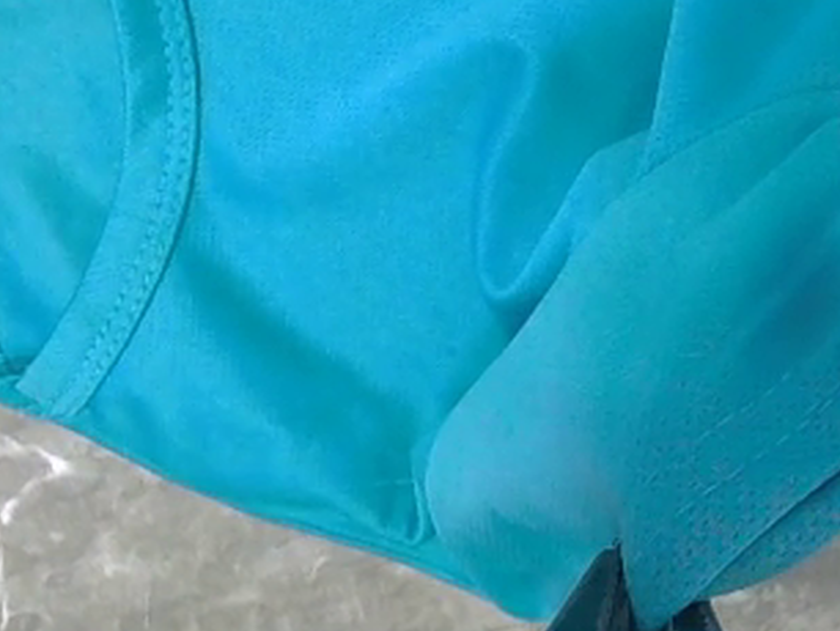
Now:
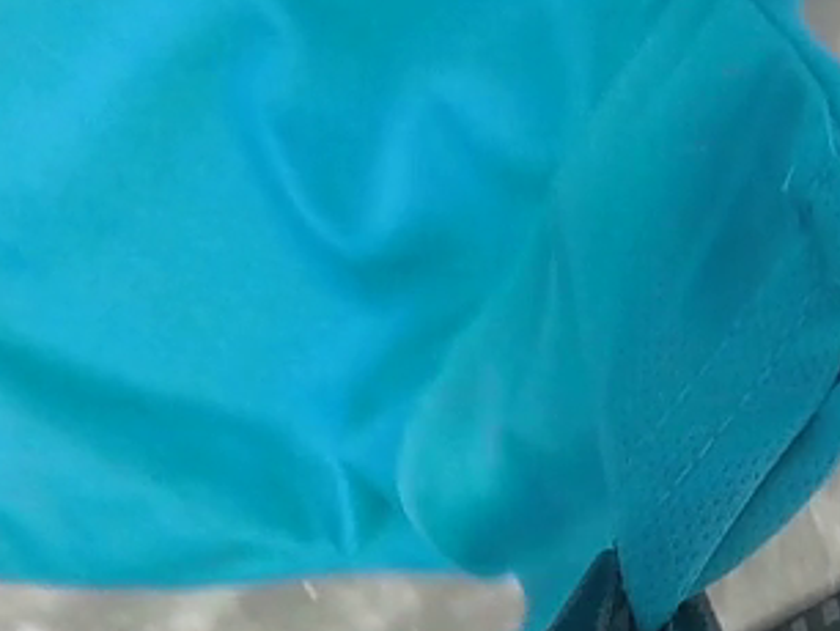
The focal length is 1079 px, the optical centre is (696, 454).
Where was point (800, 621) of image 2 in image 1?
out of view
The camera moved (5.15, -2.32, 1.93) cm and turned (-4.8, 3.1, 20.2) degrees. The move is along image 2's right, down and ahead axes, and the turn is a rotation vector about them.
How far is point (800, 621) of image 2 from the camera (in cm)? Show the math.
Match in image 1: out of view, so can't triangulate
Estimated depth ≈ 31.9 cm
